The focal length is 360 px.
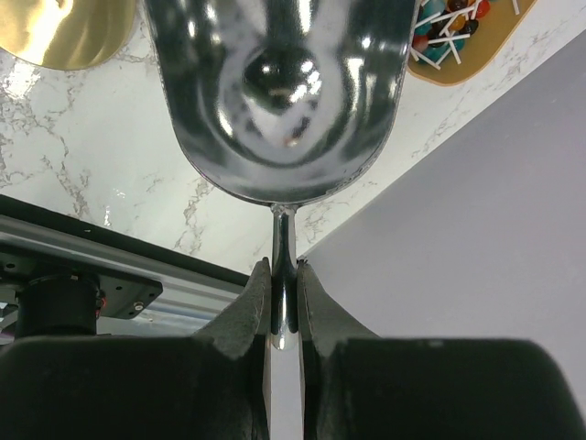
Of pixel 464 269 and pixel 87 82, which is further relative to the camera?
pixel 464 269

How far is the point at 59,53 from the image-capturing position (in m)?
0.21

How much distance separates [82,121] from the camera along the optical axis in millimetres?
252

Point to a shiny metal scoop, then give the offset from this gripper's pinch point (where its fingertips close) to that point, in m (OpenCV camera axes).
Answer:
(276, 91), offset (-0.003, -0.060, -0.042)

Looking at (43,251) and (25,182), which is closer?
(25,182)

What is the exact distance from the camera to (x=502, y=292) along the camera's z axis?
1.268ft

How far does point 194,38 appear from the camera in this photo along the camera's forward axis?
3.94 inches

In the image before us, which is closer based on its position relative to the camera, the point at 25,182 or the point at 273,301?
the point at 273,301

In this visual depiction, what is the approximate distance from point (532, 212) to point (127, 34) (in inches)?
16.54

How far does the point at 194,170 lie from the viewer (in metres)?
0.32

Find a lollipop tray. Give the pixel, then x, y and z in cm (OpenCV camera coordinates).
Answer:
(453, 37), at (12.8, -14.5, 27.9)

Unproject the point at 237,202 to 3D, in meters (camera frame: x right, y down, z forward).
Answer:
(-0.055, -0.019, 0.367)

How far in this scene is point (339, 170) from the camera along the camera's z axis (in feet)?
0.39

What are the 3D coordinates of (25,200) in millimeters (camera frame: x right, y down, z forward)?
(-211, -16, 281)

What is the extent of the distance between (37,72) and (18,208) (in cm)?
12.6

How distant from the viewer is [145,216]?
1.108 feet

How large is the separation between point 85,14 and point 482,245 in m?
0.42

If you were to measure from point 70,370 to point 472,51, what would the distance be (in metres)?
0.35

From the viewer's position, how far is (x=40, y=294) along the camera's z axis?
1.037ft
